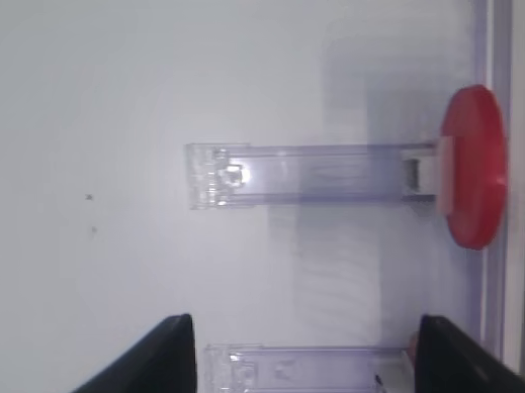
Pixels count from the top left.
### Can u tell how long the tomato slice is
Approximately 7.8 cm.

